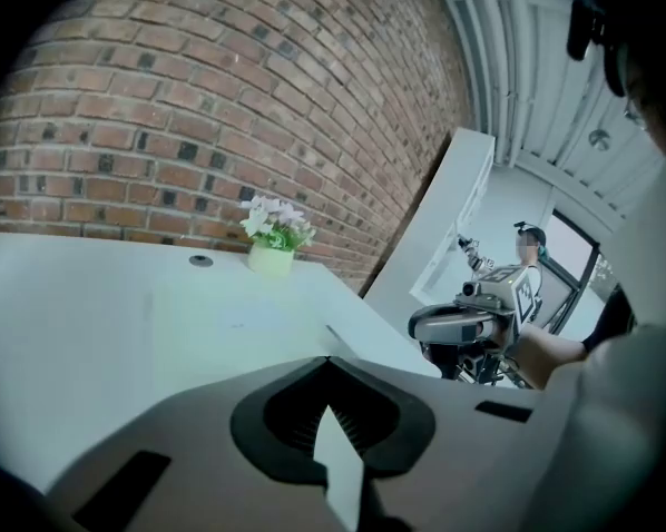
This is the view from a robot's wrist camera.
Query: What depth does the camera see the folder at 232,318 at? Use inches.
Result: 10.1 in
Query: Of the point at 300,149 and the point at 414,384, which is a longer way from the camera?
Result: the point at 300,149
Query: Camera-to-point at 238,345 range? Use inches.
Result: 8.7 in
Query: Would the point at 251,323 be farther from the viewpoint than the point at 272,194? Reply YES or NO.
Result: NO
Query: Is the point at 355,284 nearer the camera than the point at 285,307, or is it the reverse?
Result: the point at 285,307
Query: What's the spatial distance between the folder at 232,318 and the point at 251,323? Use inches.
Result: 1.3 in
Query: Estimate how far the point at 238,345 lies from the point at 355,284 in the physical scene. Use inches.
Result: 38.1 in
